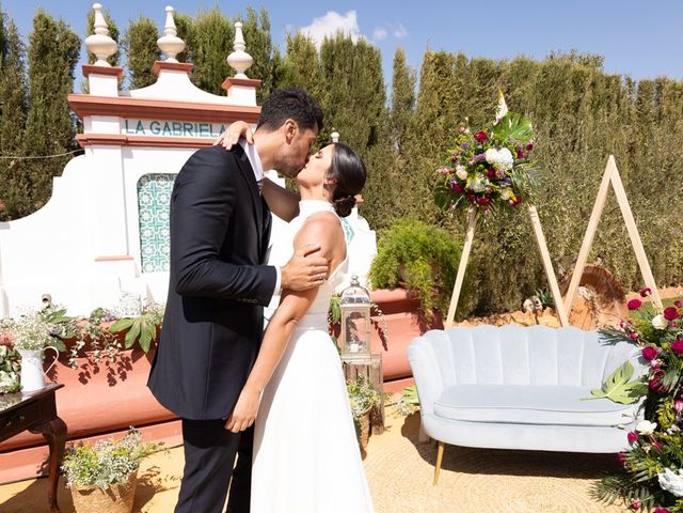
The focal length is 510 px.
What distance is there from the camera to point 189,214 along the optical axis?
1.71m

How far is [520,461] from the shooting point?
3.78 metres

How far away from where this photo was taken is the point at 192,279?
5.57 ft

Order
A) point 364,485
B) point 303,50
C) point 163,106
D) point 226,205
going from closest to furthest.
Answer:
point 226,205 → point 364,485 → point 163,106 → point 303,50

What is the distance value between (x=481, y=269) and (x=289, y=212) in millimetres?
6350

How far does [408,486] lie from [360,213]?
5.29 m

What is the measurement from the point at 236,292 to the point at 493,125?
11.7 ft

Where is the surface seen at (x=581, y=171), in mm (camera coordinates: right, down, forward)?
(3759, -1331, 8062)

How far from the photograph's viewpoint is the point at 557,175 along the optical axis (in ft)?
25.9

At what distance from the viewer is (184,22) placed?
7.18 meters

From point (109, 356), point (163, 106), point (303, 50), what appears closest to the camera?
point (109, 356)

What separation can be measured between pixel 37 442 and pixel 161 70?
364cm

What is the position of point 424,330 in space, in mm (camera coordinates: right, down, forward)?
(851, 763, 5285)

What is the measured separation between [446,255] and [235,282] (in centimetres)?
395

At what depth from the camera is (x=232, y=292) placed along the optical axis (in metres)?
1.73

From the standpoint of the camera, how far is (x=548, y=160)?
809 cm

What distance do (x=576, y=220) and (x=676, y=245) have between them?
2879mm

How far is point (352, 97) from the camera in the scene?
812cm

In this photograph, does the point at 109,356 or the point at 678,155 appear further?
the point at 678,155

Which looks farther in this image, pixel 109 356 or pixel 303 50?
pixel 303 50

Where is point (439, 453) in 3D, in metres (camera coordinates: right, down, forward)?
(0.66, 1.33, 3.46)

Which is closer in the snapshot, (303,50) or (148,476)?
(148,476)

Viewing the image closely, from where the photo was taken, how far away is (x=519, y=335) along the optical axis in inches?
160
